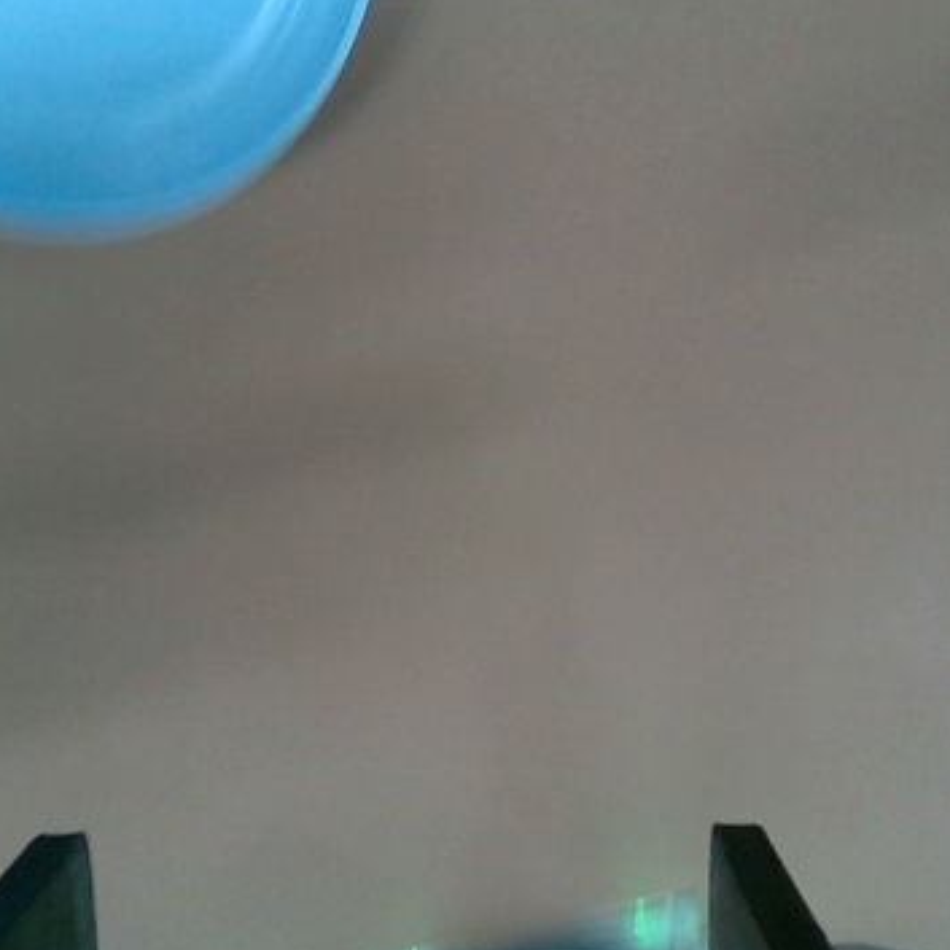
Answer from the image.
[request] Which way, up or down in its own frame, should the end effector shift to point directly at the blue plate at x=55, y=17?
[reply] Up
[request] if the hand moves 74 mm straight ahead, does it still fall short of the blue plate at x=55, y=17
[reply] Yes
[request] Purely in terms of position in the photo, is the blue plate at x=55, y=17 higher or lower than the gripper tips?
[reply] Higher
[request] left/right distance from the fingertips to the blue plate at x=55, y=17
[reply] 11.5 cm left
